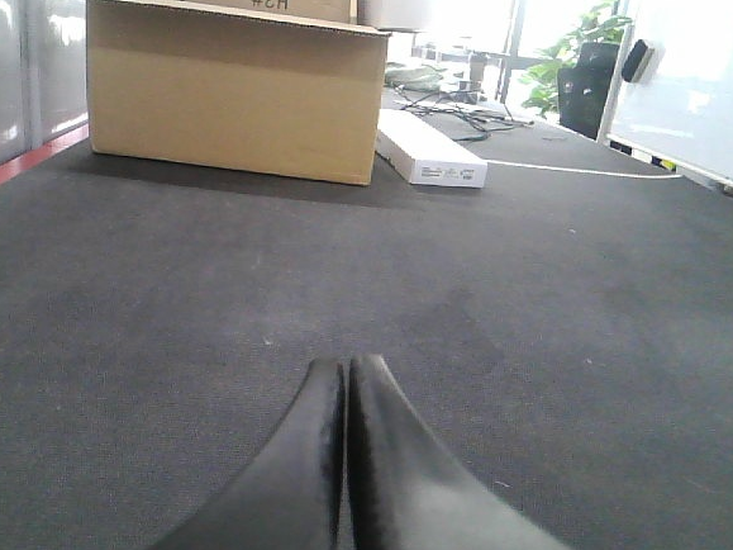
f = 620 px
[request] Figure out whether the spot at pixel [457, 518] or the spot at pixel [682, 527] is nearer the camera.
[A] the spot at pixel [457, 518]
[B] the spot at pixel [682, 527]
[reply] A
[request] Figure out whether the spot at pixel [337, 394] or the spot at pixel [269, 183] is nearer the camera.
[A] the spot at pixel [337, 394]
[B] the spot at pixel [269, 183]
[reply] A
[request] Figure out whether the spot at pixel [380, 174] or the spot at pixel [628, 515] is nearer the camera.
[A] the spot at pixel [380, 174]
[B] the spot at pixel [628, 515]
[reply] B
